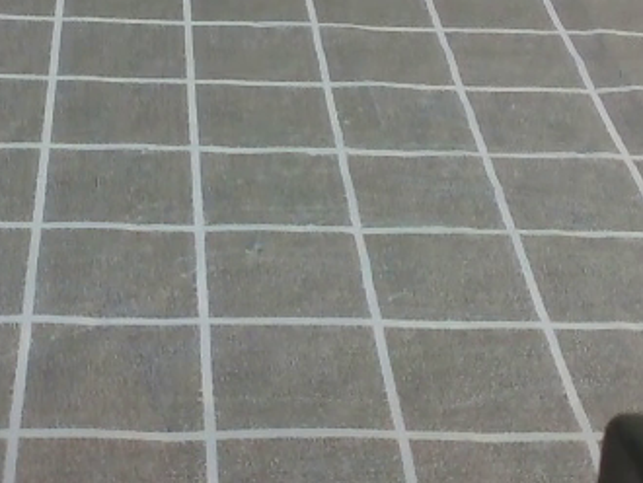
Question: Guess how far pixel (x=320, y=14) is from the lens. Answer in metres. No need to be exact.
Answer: 0.48 metres.

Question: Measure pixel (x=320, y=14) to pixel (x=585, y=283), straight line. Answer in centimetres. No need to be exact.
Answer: 17 centimetres.

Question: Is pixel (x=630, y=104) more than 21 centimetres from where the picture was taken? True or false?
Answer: True.

